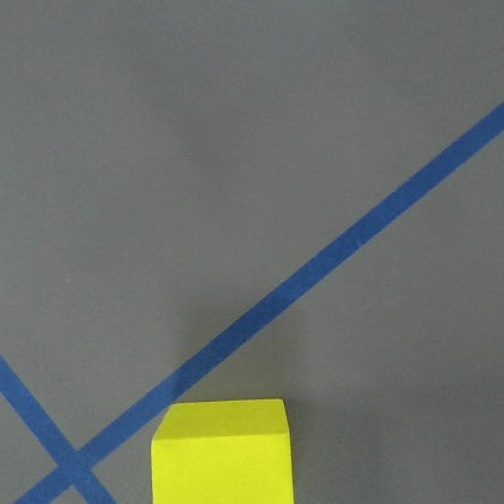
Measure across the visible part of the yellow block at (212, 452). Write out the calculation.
Real span ≈ 5.1 cm
Edges: (150, 455), (291, 450)
Span in pixels = √((291 - 150)² + (455 - 450)²) = 141 px
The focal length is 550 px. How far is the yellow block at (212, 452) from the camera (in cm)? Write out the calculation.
Depth = focal length × real span / span in pixels = 550 × 5.1 / 141 = 19.9 cm
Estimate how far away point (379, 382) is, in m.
0.245
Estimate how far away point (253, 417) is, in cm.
22.0
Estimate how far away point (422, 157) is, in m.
0.249
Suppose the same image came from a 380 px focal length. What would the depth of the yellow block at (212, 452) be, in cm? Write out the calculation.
Depth = focal length × real span / span in pixels = 380 × 5.1 / 141 = 13.7 cm
